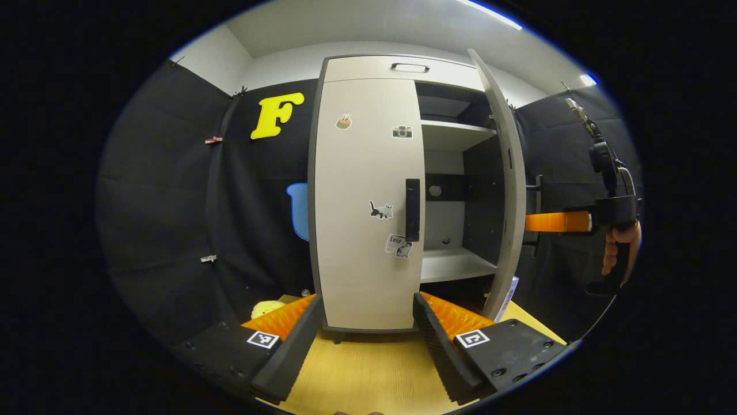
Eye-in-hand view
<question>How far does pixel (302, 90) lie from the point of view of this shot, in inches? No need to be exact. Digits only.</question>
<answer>30</answer>
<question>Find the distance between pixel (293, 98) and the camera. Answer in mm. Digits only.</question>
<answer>772</answer>
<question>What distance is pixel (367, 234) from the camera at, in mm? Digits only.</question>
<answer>419</answer>
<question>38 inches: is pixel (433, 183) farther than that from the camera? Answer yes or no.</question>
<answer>No.</answer>
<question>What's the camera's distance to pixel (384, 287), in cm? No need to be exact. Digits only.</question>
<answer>43</answer>
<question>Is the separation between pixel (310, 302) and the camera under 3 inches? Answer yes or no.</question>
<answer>No.</answer>
